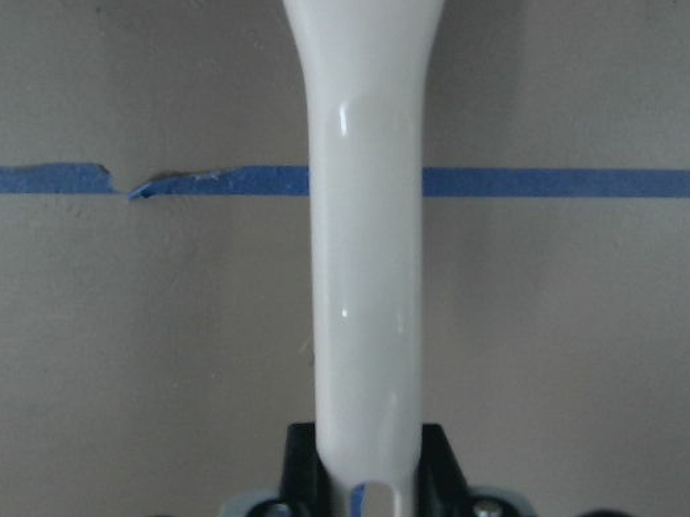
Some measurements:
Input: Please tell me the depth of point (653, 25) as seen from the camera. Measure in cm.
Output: ~17.7 centimetres
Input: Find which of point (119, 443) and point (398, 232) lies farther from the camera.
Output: Point (119, 443)
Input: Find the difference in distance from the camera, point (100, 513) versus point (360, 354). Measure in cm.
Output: ~12.3 centimetres
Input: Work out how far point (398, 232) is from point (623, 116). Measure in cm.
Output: ~10.6 centimetres
